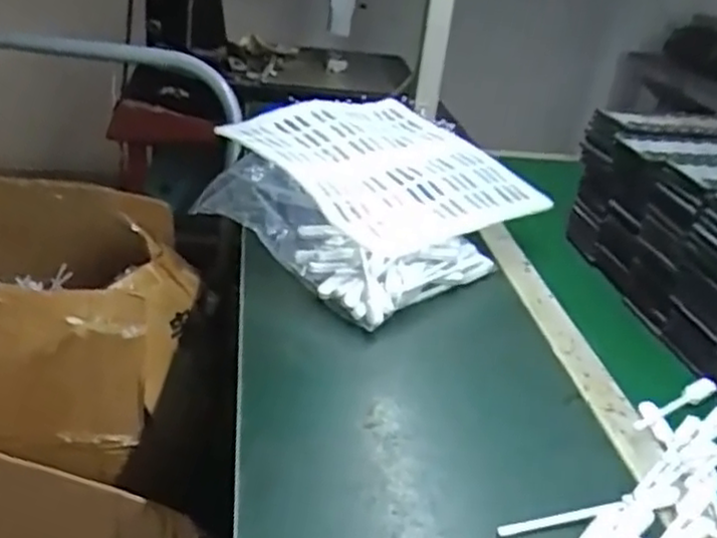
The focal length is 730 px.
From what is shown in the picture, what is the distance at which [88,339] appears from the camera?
763mm

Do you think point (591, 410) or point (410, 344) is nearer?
point (591, 410)

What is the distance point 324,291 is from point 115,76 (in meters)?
1.117

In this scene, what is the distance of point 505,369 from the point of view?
0.667 meters

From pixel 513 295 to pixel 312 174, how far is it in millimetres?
254

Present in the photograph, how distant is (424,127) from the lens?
38.03 inches

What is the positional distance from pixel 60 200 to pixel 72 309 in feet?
1.099

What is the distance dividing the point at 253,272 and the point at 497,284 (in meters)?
0.268

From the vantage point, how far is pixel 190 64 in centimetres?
112.7

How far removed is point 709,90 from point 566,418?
5.857 feet

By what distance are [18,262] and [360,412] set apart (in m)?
0.724

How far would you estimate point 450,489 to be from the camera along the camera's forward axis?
1.723 ft

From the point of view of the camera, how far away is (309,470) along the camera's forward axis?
1.724 feet

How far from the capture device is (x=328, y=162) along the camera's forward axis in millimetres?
844

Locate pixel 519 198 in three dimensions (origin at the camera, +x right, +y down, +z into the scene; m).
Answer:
(0.190, -0.083, 0.861)

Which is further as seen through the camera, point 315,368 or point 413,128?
point 413,128

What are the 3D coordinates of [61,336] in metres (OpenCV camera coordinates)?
(-0.308, 0.070, 0.757)

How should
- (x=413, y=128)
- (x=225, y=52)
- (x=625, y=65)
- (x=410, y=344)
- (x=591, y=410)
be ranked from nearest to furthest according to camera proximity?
1. (x=591, y=410)
2. (x=410, y=344)
3. (x=413, y=128)
4. (x=225, y=52)
5. (x=625, y=65)

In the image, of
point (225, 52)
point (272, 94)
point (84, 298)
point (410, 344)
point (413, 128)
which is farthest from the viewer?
point (225, 52)

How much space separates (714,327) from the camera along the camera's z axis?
64.1cm

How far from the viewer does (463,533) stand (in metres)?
0.489

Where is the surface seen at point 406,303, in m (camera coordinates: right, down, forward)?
(0.047, 0.034, 0.725)

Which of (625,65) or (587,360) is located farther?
(625,65)
